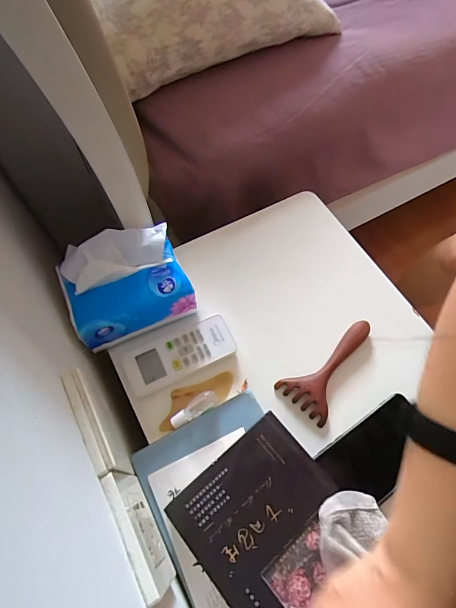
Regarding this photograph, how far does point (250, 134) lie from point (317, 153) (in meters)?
0.145

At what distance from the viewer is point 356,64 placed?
0.598 metres

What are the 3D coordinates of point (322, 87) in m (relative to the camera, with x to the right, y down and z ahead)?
(0.148, -0.339, 0.573)

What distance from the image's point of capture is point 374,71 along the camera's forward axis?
0.601 m

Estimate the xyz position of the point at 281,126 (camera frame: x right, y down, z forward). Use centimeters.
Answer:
(7.9, -26.3, 54.3)

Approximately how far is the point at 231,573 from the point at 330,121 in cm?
61.2

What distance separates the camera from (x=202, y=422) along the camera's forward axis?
1.306 feet

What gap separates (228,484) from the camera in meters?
0.355

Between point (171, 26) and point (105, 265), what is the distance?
363mm

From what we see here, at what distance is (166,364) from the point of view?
42.7 cm

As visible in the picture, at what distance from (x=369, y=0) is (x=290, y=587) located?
36.17 inches

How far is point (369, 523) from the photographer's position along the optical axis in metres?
0.343

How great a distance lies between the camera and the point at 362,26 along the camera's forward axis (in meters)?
0.655

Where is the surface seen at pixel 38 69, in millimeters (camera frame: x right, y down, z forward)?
(-156, -193, 302)

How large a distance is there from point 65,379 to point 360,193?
2.430 ft

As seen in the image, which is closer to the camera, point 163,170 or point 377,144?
point 163,170

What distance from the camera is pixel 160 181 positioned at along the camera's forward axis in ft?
1.804

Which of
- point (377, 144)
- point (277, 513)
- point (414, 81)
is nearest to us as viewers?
point (277, 513)

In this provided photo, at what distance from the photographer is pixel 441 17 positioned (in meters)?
0.672

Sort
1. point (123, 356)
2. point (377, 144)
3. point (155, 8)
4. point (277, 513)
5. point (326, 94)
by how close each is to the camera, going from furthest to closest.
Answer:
point (377, 144)
point (326, 94)
point (155, 8)
point (123, 356)
point (277, 513)

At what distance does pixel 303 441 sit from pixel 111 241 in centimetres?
30.8

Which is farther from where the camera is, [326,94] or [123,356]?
[326,94]

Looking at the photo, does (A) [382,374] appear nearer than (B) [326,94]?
Yes
